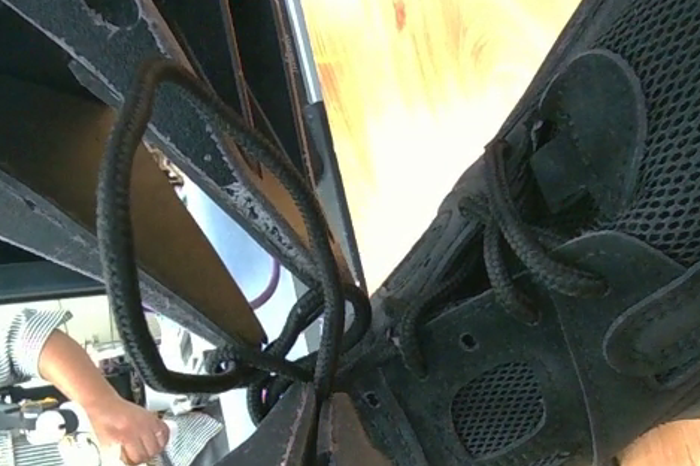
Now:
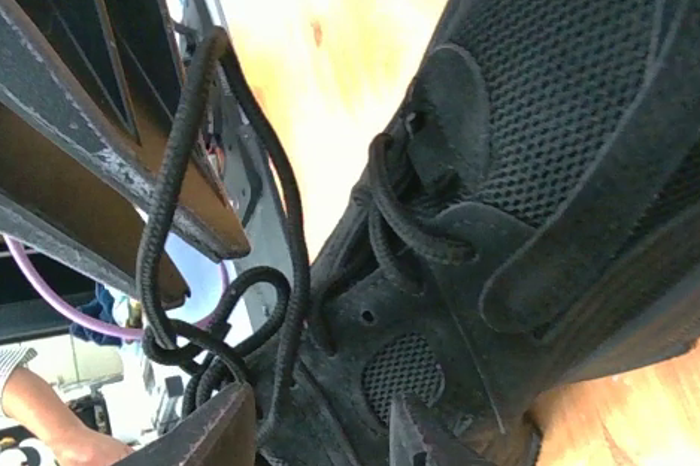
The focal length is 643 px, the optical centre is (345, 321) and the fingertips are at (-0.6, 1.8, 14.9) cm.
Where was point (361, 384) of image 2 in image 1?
[451, 411]
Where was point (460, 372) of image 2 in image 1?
[566, 409]
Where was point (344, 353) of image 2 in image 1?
[436, 376]
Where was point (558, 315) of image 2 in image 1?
[691, 361]
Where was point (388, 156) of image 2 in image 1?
[507, 166]
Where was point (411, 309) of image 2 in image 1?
[520, 338]
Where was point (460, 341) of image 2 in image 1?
[572, 377]
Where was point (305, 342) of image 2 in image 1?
[393, 361]
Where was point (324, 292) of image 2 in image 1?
[419, 308]
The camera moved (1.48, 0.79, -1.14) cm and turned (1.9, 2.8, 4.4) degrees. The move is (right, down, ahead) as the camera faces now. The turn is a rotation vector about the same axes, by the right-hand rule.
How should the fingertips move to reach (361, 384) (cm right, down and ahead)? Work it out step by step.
Same point in image 1: (451, 411)
Lens distortion: small
Without the rotation = (451, 411) rotated by (-1.9, -2.8, -4.4) degrees = (427, 425)
Parallax in x = 427 − 361 = 66 px
Pixels from centre = 427 − 345 = 82 px
Depth = (focal length × move right − pixels from centre × move ahead) / parallax = (643 × 1.48 − 82 × (-1.14)) / 66 = (951.64 − (-93.48)) / 66 = 1045.12 / 66 = 15.8 cm
Right of the camera = (x − centre x) × depth / focal length = (361 − 345) × 15.8 / 643 = 0.4 cm
Down from the camera = (y − centre y) × depth / focal length = (384 − 321) × 15.8 / 643 = 1.5 cm
From the fingertips = (right, down, depth) − fingertips = (0.4, 1.5, 15.8) − (-0.6, 1.8, 14.9) = (1.0, -0.3, 0.9) cm
Between the fingers? maybe
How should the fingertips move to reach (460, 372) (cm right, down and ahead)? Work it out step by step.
Same point in image 1: (566, 409)
Lens distortion: small
Without the rotation = (566, 409) rotated by (-1.9, -2.8, -4.4) degrees = (539, 413)
Parallax in x = 539 − 460 = 79 px
Pixels from centre = 539 − 345 = 194 px
Depth = (focal length × move right − pixels from centre × move ahead) / parallax = (643 × 1.48 − 194 × (-1.14)) / 79 = (951.64 − (-221.16)) / 79 = 1172.8 / 79 = 14.8 cm
Right of the camera = (x − centre x) × depth / focal length = (460 − 345) × 14.8 / 643 = 2.6 cm
Down from the camera = (y − centre y) × depth / focal length = (372 − 321) × 14.8 / 643 = 1.2 cm
From the fingertips = (right, down, depth) − fingertips = (2.6, 1.2, 14.8) − (-0.6, 1.8, 14.9) = (3.2, -0.6, -0.1) cm
Between the fingers? maybe
